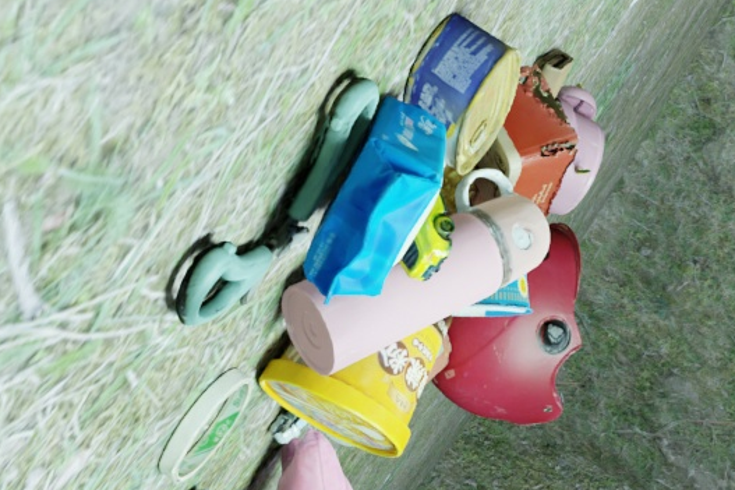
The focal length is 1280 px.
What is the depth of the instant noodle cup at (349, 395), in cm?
96.2
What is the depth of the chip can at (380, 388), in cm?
129.7
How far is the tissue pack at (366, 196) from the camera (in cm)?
76.3
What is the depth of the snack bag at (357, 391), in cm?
110.3
